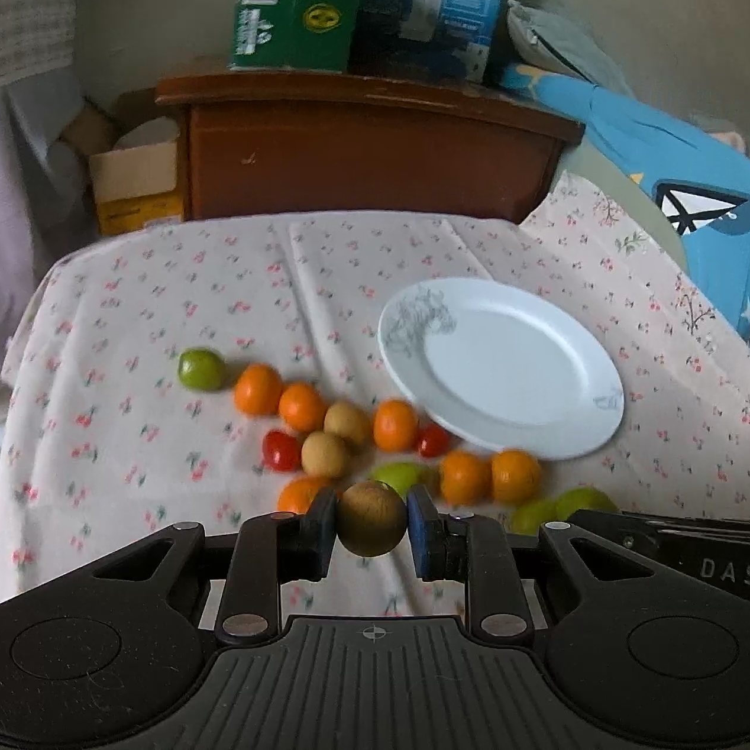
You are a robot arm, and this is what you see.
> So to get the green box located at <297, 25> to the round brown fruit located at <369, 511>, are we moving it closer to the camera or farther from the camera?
closer
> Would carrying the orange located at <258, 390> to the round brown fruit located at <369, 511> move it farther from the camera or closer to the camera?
closer
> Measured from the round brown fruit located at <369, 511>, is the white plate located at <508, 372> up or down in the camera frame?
up
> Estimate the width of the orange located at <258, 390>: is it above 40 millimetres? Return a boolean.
false
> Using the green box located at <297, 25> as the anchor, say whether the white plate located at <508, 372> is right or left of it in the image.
right
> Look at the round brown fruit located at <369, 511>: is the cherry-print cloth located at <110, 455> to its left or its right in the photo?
left
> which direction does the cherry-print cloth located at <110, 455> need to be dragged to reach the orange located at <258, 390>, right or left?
right
